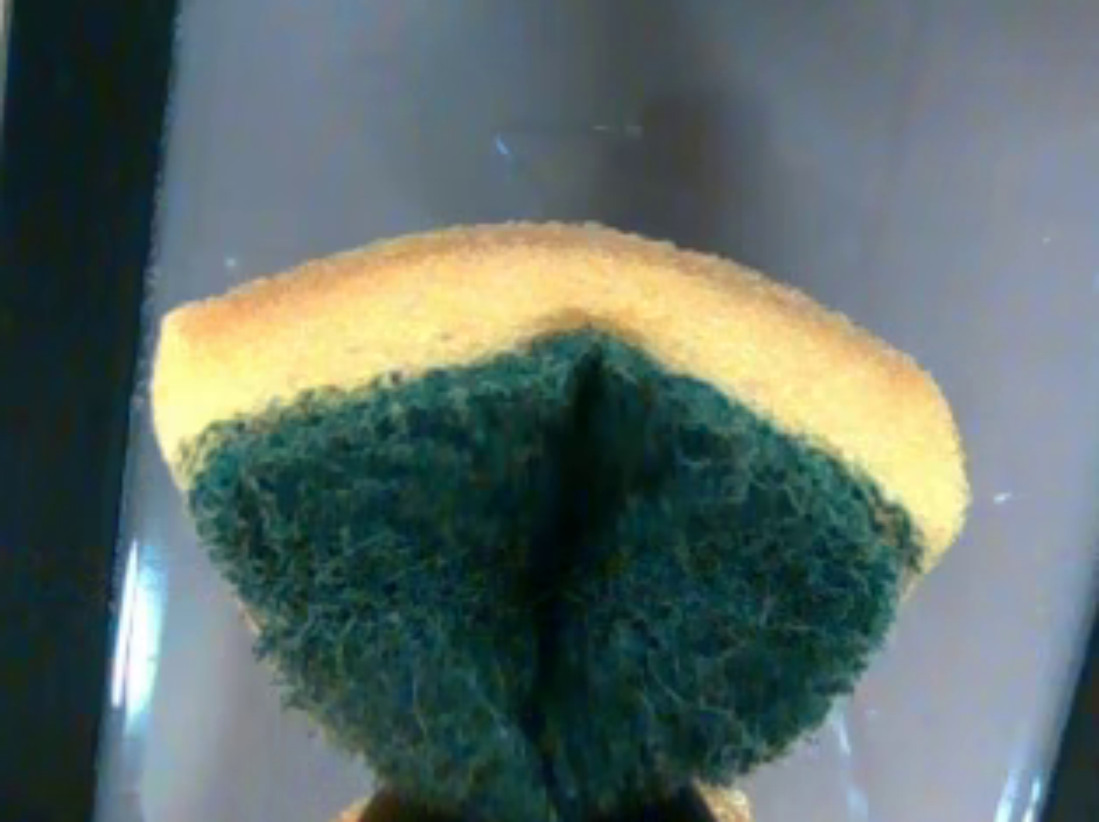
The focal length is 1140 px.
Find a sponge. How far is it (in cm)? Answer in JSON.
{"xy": [575, 477], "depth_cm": 7.8}
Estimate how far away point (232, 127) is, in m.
0.197
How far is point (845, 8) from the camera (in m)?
0.183
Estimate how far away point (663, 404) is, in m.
0.075
